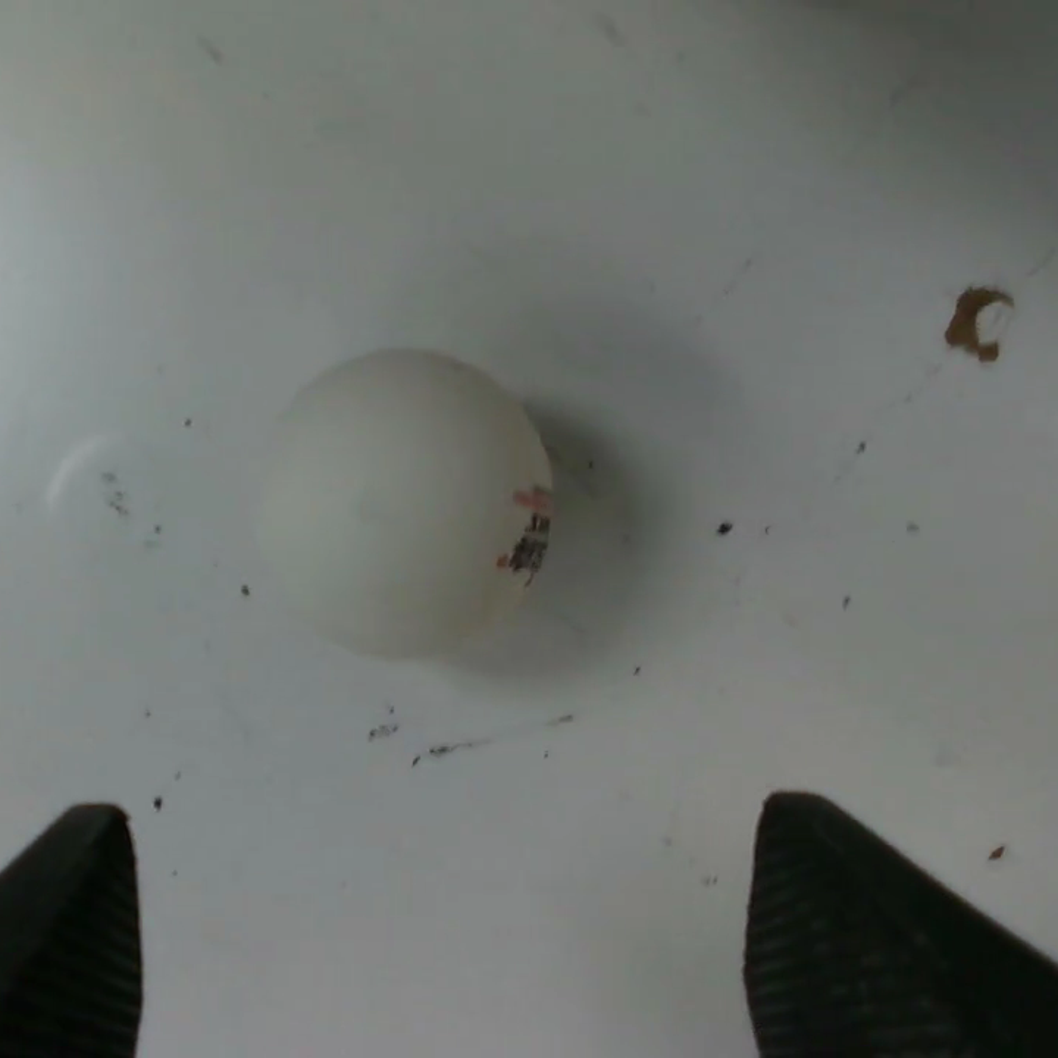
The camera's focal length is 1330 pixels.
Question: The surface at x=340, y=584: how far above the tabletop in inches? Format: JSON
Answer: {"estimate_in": 1.3}

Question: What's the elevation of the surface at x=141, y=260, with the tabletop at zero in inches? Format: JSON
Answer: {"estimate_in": 0.0}

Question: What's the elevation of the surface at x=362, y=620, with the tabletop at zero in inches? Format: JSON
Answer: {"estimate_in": 1.2}

